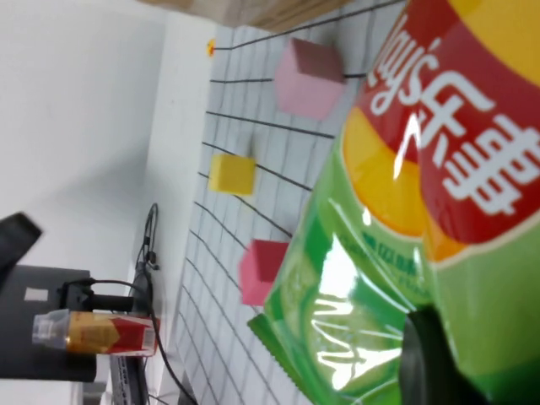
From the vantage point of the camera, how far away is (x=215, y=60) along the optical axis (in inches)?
24.24

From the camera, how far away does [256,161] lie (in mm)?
459

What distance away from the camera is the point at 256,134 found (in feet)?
1.533

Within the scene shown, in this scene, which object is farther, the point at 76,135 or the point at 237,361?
the point at 76,135

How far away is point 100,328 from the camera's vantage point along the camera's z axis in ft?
2.639

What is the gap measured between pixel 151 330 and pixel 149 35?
30.58 inches

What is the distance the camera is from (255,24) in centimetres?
39.1

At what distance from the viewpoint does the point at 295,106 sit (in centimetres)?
34.5

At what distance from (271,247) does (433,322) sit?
0.894 feet

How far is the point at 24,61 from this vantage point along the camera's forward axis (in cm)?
117.9

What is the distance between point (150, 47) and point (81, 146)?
299 millimetres

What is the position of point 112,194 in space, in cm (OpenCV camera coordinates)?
(-39.8, -4.9, 131.3)

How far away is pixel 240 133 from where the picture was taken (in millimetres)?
510

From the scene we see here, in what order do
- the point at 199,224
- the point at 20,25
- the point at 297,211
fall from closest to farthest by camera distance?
the point at 297,211 < the point at 199,224 < the point at 20,25

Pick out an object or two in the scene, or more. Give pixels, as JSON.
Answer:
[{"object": "bag", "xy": [422, 212]}]

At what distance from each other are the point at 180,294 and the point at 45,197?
2.331ft

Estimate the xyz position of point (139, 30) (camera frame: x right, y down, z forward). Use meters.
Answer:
(-0.315, -0.448, 1.263)

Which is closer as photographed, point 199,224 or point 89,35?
point 199,224
